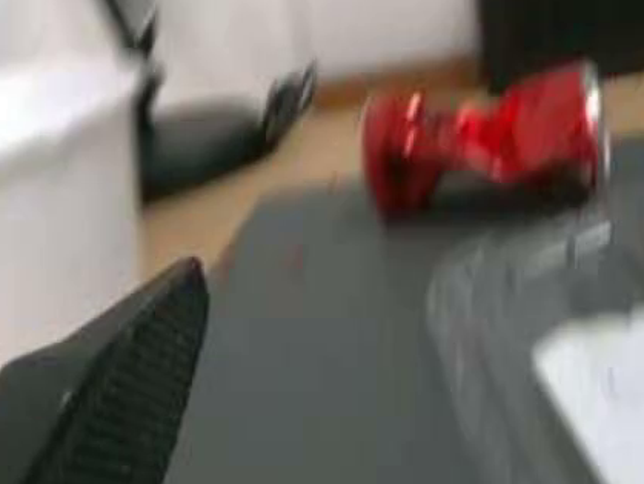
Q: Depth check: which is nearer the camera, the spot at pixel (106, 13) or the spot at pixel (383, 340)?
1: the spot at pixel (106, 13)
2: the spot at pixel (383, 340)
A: 2
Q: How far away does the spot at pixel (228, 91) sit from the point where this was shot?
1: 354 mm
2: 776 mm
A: 2
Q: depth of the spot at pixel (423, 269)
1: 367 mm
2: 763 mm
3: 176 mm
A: 1
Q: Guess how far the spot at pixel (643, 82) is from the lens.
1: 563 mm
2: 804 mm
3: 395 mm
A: 1
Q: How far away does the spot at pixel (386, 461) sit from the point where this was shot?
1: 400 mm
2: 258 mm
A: 2
